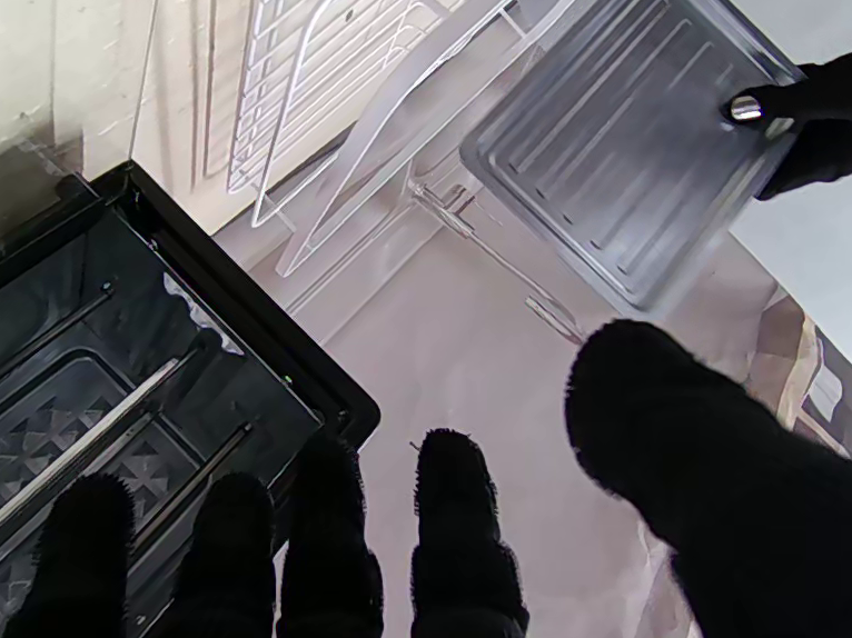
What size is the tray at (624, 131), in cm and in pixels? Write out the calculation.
True size ~ 16.5 cm
Opposite edges: (555, 44), (735, 214)
Size in pixels = sqrt((735 - 555)**2 + (214 - 44)**2) = 248 px
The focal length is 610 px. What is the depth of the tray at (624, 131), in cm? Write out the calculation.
Depth = focal length * true size / size in pixels = 610 * 16.5 / 248 = 40.6 cm
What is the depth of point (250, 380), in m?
0.31
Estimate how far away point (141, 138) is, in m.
0.33
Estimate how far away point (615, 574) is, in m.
0.64
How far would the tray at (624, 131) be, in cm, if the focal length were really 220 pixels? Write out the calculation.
Depth = focal length * true size / size in pixels = 220 * 16.5 / 248 = 14.6 cm
